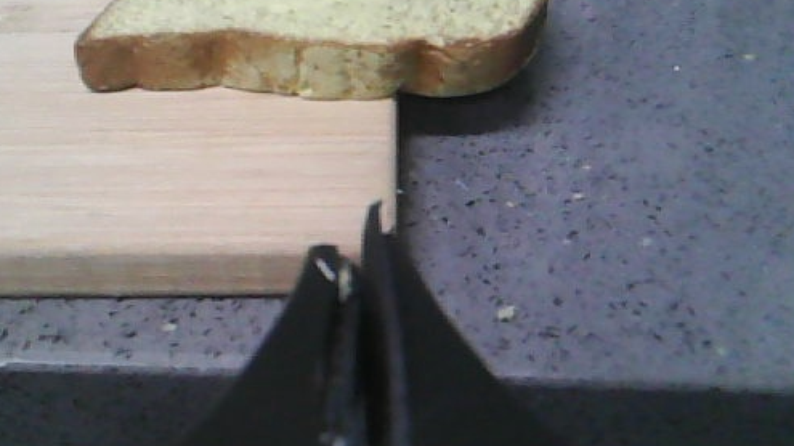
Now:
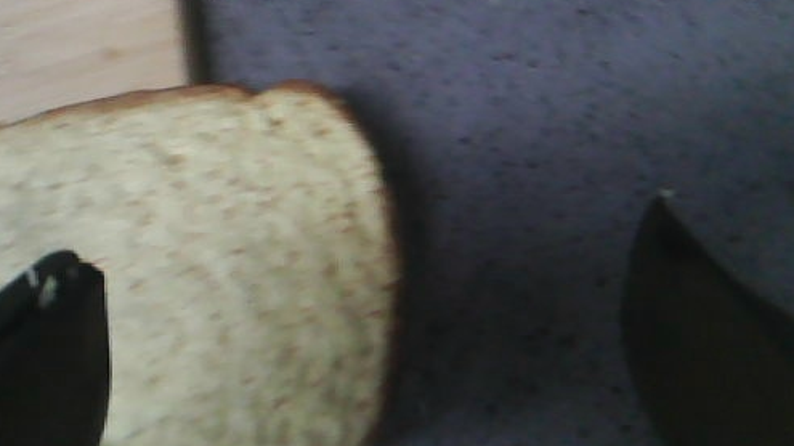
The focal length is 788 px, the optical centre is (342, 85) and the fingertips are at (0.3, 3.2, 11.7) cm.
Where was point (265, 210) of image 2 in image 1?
out of view
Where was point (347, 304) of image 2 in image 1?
out of view
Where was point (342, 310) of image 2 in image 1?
out of view
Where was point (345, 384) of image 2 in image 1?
[499, 13]
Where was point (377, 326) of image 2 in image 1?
[527, 0]
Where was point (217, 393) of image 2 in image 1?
[406, 1]
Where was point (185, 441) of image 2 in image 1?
[377, 13]
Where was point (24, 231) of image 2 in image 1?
out of view
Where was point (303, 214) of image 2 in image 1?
out of view
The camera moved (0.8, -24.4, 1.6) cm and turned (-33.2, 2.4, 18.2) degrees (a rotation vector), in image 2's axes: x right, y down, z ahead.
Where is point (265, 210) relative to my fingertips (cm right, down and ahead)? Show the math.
In image 1: out of view, so can't triangulate
Depth by eye: about 20.5 cm
Right of the camera = (x - centre x) * depth / focal length = (265 - 342) * 20.5 / 788 = -2.0 cm
Down from the camera = (y - centre y) * depth / focal length = (210 - 85) * 20.5 / 788 = 3.3 cm
From the fingertips = (right, down, depth) - fingertips = (-2.0, 3.3, 20.5) - (0.3, 3.2, 11.7) = (-2.3, 0.1, 8.8) cm
Between the fingers? no
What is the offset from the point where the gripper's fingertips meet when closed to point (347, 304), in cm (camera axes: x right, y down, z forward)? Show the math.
In image 1: out of view, so can't triangulate
Depth by eye: about 19.3 cm
Right of the camera = (x - centre x) * depth / focal length = (347 - 342) * 19.3 / 788 = 0.1 cm
Down from the camera = (y - centre y) * depth / focal length = (304 - 85) * 19.3 / 788 = 5.4 cm
From the fingertips = (right, down, depth) - fingertips = (0.1, 5.4, 19.3) - (0.3, 3.2, 11.7) = (-0.2, 2.2, 7.6) cm
Between the fingers? no
